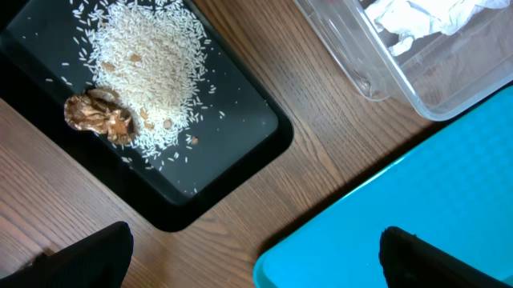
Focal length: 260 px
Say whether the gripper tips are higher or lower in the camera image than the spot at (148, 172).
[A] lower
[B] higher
[A]

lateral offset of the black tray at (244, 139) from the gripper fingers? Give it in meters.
0.015 meters left.

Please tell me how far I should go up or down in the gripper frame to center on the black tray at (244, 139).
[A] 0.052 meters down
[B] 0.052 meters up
[A]

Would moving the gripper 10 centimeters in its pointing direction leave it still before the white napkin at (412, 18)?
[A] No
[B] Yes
[B]

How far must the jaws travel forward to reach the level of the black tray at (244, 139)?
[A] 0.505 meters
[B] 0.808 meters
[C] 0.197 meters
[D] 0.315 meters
[C]

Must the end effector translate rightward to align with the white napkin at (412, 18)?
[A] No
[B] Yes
[B]

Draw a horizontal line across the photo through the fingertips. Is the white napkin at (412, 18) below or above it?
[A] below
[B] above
[B]

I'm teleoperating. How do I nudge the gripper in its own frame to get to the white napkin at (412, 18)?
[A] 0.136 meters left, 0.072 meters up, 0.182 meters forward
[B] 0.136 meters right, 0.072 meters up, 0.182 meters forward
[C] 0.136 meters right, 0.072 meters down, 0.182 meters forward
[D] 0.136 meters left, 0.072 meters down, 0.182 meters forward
[B]

